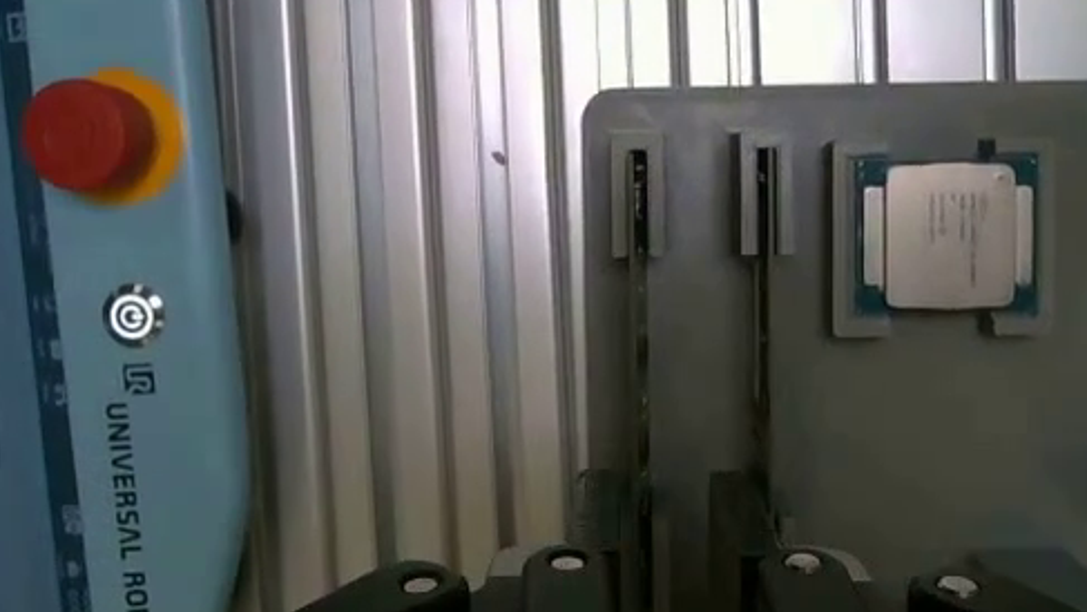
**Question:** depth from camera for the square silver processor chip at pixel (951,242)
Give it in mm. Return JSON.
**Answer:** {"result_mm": 254}

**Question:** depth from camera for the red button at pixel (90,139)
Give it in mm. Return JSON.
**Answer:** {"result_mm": 219}

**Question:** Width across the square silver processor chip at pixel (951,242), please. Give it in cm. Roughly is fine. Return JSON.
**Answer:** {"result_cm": 4}

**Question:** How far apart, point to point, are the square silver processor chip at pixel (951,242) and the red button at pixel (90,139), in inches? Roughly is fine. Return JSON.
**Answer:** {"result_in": 9}

